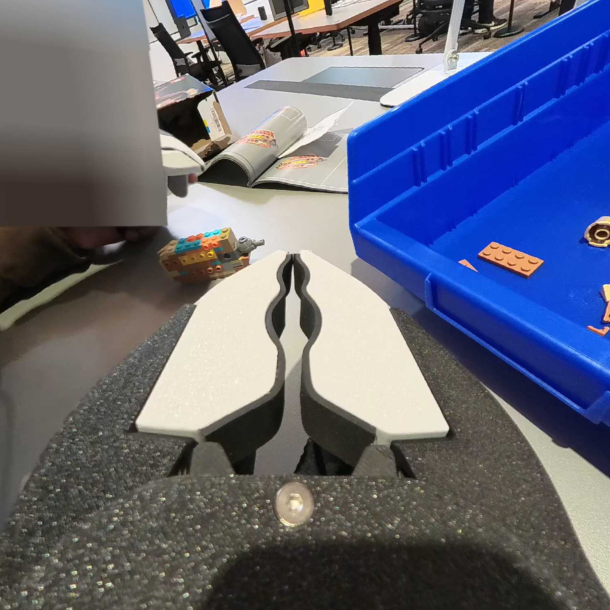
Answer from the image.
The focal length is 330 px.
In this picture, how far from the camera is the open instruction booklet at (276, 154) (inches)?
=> Roughly 15.5in.
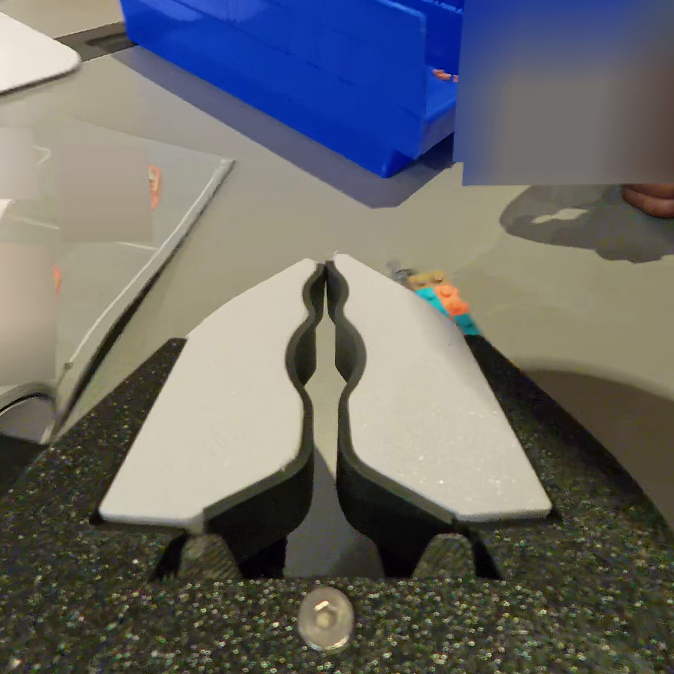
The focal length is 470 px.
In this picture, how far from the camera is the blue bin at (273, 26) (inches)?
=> Roughly 10.6in.
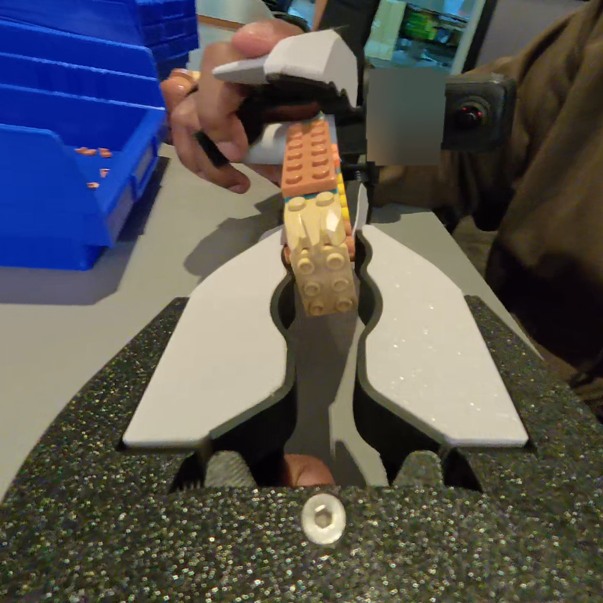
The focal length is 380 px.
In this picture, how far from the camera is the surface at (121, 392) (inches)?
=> Roughly 3.0in.
